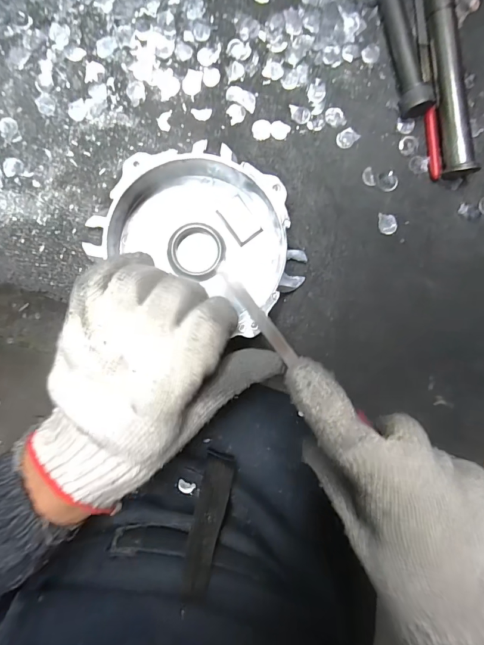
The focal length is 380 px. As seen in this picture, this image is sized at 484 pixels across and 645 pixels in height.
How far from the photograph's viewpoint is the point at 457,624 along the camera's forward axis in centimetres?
19.7

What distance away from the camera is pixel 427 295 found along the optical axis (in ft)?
1.03

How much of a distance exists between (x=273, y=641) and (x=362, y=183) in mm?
333

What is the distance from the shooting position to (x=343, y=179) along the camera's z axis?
0.999 feet

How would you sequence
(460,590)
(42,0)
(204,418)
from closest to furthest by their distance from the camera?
(460,590) < (204,418) < (42,0)

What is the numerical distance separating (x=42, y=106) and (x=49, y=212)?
0.09 m

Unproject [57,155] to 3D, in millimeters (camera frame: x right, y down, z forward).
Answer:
(-146, -132, 285)

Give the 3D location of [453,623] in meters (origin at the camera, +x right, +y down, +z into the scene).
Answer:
(0.101, 0.144, 0.197)

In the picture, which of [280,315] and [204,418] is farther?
[280,315]

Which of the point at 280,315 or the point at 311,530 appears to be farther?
the point at 311,530

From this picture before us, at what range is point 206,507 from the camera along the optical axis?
0.31 meters

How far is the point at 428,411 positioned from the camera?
1.037 feet

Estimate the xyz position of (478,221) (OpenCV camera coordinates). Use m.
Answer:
(0.193, -0.083, 0.315)

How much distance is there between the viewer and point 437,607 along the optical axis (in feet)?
0.65

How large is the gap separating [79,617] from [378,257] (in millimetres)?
320

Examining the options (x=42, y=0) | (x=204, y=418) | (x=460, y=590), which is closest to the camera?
(x=460, y=590)

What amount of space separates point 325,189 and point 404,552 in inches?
9.68

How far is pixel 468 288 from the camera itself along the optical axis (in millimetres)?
314

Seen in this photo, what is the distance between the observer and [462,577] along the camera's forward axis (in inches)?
7.79

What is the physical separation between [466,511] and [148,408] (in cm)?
17.4

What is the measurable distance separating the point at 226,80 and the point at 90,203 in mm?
148

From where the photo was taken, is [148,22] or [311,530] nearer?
[148,22]

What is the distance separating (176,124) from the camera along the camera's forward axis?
0.957ft
